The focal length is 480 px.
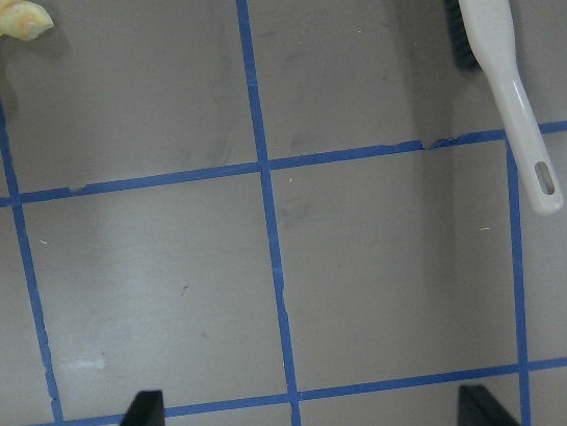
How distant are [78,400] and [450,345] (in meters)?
0.390

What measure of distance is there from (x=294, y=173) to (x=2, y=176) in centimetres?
28.4

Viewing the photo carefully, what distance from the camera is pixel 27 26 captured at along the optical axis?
17.02 inches

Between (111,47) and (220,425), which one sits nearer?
(111,47)

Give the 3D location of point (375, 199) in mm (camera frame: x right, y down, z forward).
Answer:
(90, -13, 472)

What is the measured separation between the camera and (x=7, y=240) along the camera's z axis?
470 mm

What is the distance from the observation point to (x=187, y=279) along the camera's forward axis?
1.571 ft

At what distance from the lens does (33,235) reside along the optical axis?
470mm

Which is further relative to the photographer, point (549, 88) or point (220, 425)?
point (220, 425)

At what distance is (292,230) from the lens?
1.558 feet

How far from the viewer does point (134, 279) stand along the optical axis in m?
0.478

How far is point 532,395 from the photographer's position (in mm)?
503

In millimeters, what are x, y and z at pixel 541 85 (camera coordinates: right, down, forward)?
(245, -121, 461)

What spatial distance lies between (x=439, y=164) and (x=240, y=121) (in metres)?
0.196

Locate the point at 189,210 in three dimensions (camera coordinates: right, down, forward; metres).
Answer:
(-0.092, -0.002, 0.470)

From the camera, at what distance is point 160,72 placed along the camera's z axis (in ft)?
1.485

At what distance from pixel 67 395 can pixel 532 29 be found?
584mm

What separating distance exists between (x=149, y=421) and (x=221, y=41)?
0.390 m

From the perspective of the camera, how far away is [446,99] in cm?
46.1

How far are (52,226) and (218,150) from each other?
0.181 m
